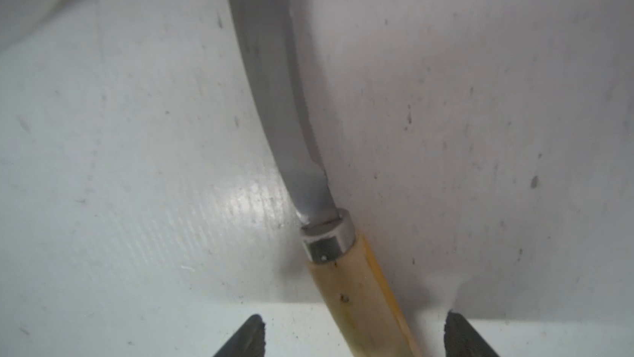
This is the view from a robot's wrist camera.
<question>Tell me the up/down offset of the pale wooden handle at pixel (356, 290) relative to the end effector's line of sight in the wrist image. Use a full sentence.</question>
<answer>To line the gripper up with the pale wooden handle at pixel (356, 290) in its own frame, it must move 0.026 m up.</answer>
<question>Give me the range from the camera to the pale wooden handle at pixel (356, 290). Use a full sentence.</question>
<answer>The pale wooden handle at pixel (356, 290) lies at roughly 0.076 m from the camera.</answer>
<question>How big is the sideways gap from the hand to the pale wooden handle at pixel (356, 290), and which way? Use a full sentence.</question>
<answer>The arm's lateral step to align the jaws with the pale wooden handle at pixel (356, 290) is 0.005 m to the right.</answer>
